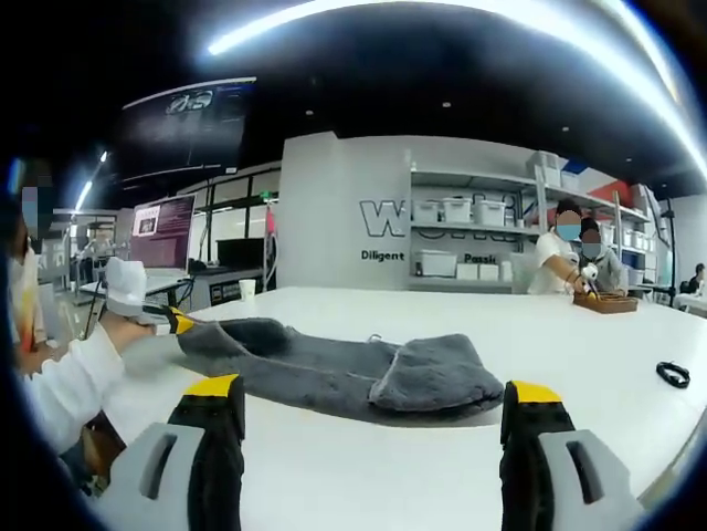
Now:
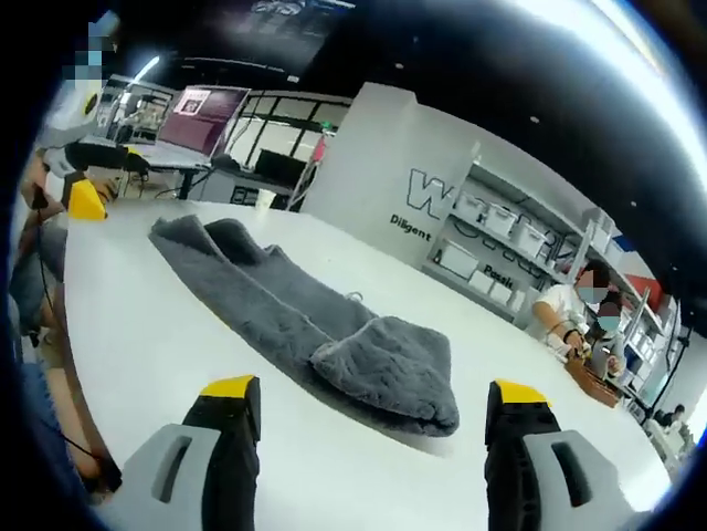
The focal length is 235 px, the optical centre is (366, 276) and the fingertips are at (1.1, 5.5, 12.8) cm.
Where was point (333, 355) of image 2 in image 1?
[385, 389]
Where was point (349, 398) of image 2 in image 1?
[414, 413]
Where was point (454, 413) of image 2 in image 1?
[497, 384]
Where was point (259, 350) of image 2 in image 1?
[326, 412]
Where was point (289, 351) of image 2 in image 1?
[351, 401]
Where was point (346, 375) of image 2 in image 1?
[403, 398]
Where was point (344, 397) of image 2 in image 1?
[409, 415]
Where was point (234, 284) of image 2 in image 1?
[275, 372]
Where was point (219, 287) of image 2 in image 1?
[263, 378]
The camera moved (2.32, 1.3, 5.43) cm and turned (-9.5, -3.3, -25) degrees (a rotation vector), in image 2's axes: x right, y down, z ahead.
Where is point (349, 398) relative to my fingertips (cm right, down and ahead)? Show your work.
In image 1: (414, 413)
Lens distortion: significant, but it mostly cancels in the depth
With the camera's turn undone = (414, 413) rotated by (9.5, 3.3, 25) degrees = (373, 376)
Disparity in x = 373 - 349 = 24 px
Pixels from centre = 373 - 366 = 7 px
Depth = (focal length * move right - pixels from centre * move ahead) / disparity = (235 * 2.32 - 7 * 5.43) / 24 = (545.2 - 38.01) / 24 = 507.19 / 24 = 21.1 cm
Right of the camera: about -1.7 cm
Down from the camera: about 12.2 cm
From the fingertips = (right, down, depth) - fingertips = (-1.7, 12.2, 21.1) - (1.1, 5.5, 12.8) = (-2.8, 6.7, 8.3) cm
Is that point where the fingertips would close? no
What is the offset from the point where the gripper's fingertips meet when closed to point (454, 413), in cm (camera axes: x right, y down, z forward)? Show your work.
In image 1: (497, 384)
Lens distortion: too large to triangulate
Depth by eye: about 19.7 cm
Right of the camera: about 9.0 cm
Down from the camera: about 13.9 cm
From the fingertips = (right, down, depth) - fingertips = (9.0, 13.9, 19.7) - (1.1, 5.5, 12.8) = (7.9, 8.4, 6.9) cm
Is that point where the fingertips would close? no
